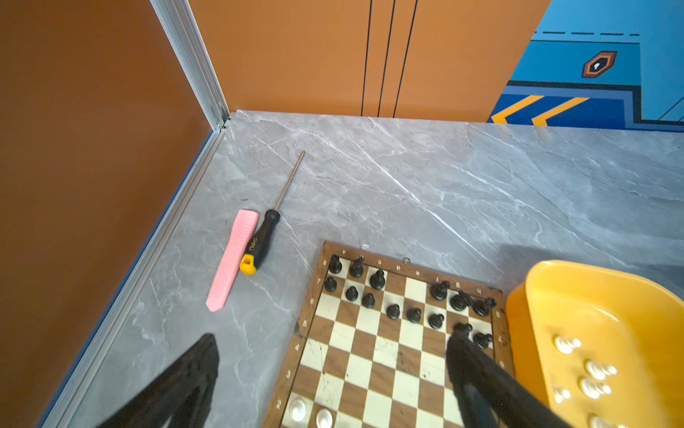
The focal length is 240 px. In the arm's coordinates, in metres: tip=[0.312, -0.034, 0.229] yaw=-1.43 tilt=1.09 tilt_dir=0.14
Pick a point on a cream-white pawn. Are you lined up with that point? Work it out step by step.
Cream-white pawn: pixel (599, 372)
Where the gripper would land if lowered vertically: (330, 379)
Error right in the image ≈ 0.293 m
Error up in the image ≈ 0.004 m
Image right, in the arm's axes = (cos(yaw), sin(yaw)) = (cos(-1.43), sin(-1.43)) = (0.140, -0.990)
Image up, in the arm's axes = (-sin(yaw), cos(yaw)) = (0.990, 0.140)
Move = error right × image right + error up × image up = 0.293 × (0.140, -0.990) + 0.004 × (0.990, 0.140) = (0.045, -0.290) m
New position = tip + move = (0.312, -0.034) + (0.045, -0.290) = (0.357, -0.324) m
Distance to move = √(0.045² + (-0.290)²) = 0.293 m
Lined up (within 0.02 m)? 0.293 ≥ 0.02, so no
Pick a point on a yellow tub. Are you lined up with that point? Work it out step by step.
Yellow tub: pixel (609, 308)
Where the gripper would land if lowered vertically: (330, 379)
Error right in the image ≈ 0.344 m
Error up in the image ≈ 0.065 m
Image right, in the arm's axes = (cos(yaw), sin(yaw)) = (cos(-1.43), sin(-1.43)) = (0.140, -0.990)
Image up, in the arm's axes = (-sin(yaw), cos(yaw)) = (0.990, 0.140)
Move = error right × image right + error up × image up = 0.344 × (0.140, -0.990) + 0.065 × (0.990, 0.140) = (0.113, -0.331) m
New position = tip + move = (0.312, -0.034) + (0.113, -0.331) = (0.425, -0.365) m
Distance to move = √(0.113² + (-0.331)²) = 0.350 m
Lined up (within 0.02 m)? 0.350 ≥ 0.02, so no
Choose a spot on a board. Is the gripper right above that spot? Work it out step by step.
Board: pixel (364, 366)
Where the gripper would land if lowered vertically: (330, 379)
Error right in the image ≈ 0.037 m
Error up in the image ≈ 0.011 m
Image right, in the arm's axes = (cos(yaw), sin(yaw)) = (cos(-1.43), sin(-1.43)) = (0.140, -0.990)
Image up, in the arm's axes = (-sin(yaw), cos(yaw)) = (0.990, 0.140)
Move = error right × image right + error up × image up = 0.037 × (0.140, -0.990) + 0.011 × (0.990, 0.140) = (0.016, -0.035) m
New position = tip + move = (0.312, -0.034) + (0.016, -0.035) = (0.328, -0.069) m
Distance to move = √(0.016² + (-0.035)²) = 0.038 m
Lined up (within 0.02 m)? 0.038 ≥ 0.02, so no
